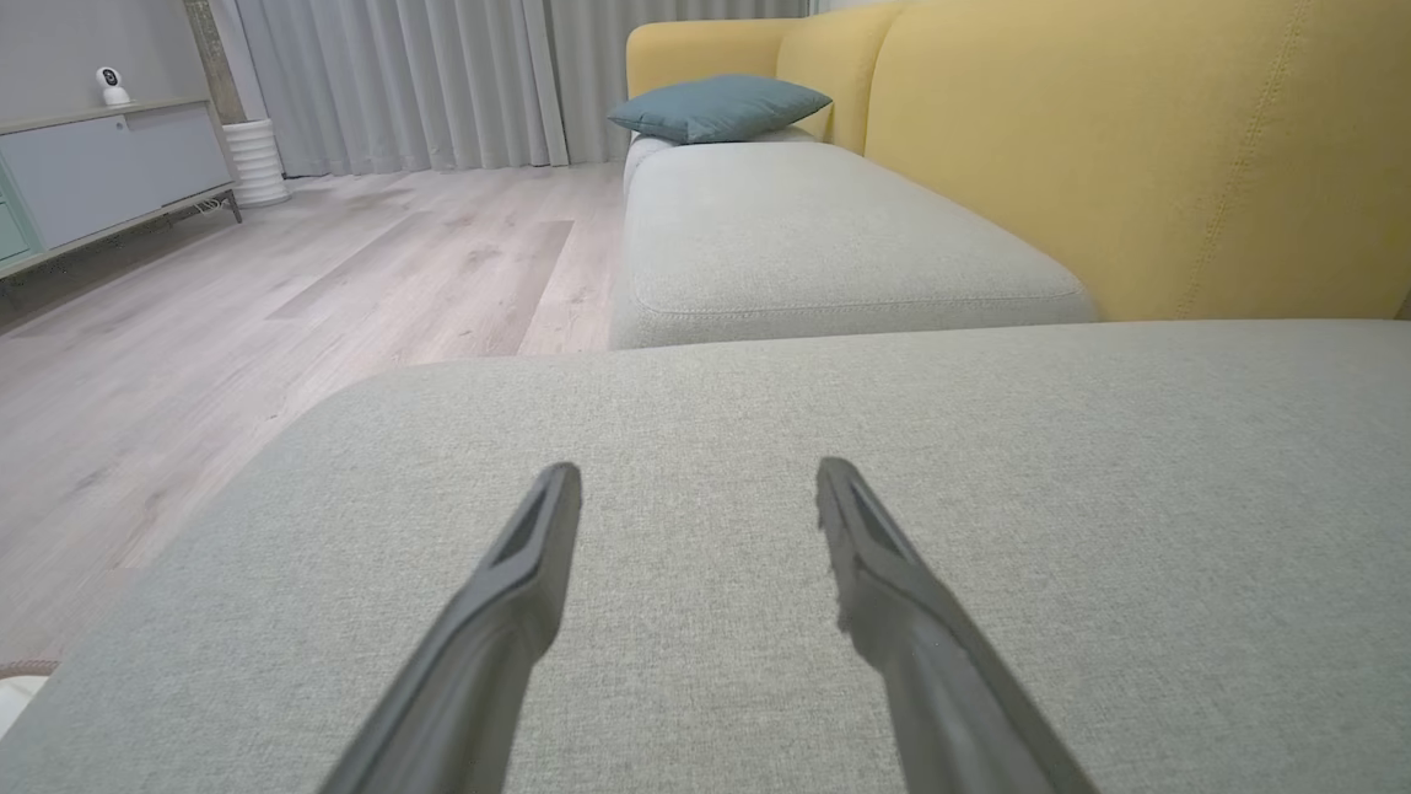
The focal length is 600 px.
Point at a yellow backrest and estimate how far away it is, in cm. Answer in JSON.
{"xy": [1200, 116], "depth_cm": 57.4}
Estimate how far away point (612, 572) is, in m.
0.268
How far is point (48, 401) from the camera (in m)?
1.217
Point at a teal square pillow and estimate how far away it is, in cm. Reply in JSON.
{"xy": [725, 107], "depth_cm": 160.5}
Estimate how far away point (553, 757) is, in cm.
20.2
